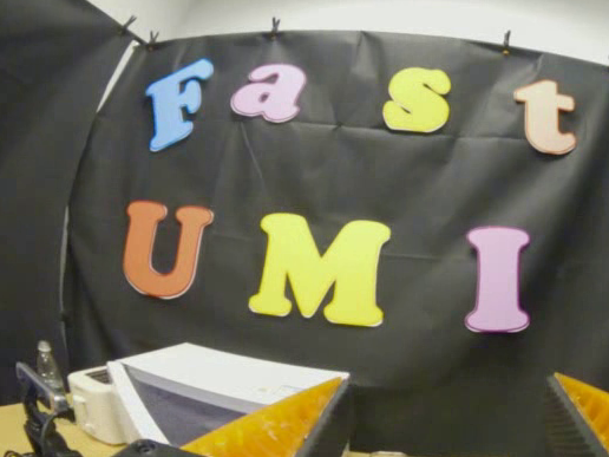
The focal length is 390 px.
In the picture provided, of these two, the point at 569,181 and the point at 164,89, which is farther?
the point at 164,89

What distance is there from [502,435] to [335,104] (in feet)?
3.999

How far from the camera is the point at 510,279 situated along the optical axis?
852 millimetres

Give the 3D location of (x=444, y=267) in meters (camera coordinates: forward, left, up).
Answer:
(0.927, -0.359, -0.116)

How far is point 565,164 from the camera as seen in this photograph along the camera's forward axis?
851 mm

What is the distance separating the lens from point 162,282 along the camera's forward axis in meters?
1.081

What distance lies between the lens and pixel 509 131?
0.946m

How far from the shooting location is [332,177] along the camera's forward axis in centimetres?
108.3

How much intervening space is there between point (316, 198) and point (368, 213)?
15.6cm

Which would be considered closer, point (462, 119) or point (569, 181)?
point (569, 181)

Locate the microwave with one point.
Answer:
[213,382]

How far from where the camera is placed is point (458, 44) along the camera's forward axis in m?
1.061

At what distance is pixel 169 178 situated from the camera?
1155mm

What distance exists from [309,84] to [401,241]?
25.75 inches

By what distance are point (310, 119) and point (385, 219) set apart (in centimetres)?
42.5

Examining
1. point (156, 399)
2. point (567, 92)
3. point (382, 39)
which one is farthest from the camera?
point (382, 39)

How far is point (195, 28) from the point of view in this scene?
172.0 centimetres

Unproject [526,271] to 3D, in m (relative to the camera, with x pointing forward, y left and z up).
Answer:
(0.838, -0.560, -0.127)
